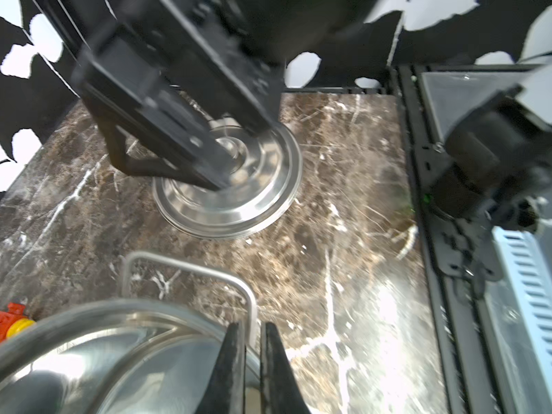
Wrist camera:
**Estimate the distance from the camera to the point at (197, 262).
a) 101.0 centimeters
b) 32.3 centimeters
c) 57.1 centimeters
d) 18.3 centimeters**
b)

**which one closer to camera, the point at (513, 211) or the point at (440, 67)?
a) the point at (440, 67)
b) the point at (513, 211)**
b)

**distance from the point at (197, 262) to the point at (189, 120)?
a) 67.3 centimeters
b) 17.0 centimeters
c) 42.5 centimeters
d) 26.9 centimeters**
d)

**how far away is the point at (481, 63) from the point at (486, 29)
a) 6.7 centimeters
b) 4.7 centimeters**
a)

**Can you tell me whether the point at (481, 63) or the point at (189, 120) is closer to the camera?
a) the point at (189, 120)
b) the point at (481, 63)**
a)

